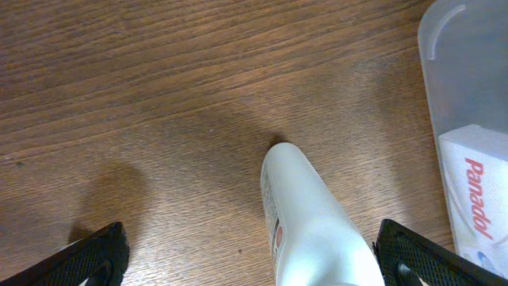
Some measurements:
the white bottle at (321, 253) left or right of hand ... Right.
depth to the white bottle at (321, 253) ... 0.066m.
